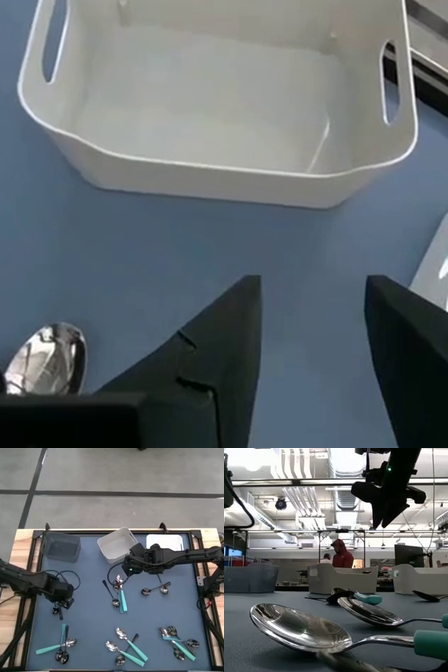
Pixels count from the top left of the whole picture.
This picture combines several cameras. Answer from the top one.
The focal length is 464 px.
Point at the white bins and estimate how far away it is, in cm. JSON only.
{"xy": [220, 90], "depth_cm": 31.7}
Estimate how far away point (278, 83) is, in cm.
32.8
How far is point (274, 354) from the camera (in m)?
0.270
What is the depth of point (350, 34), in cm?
31.9
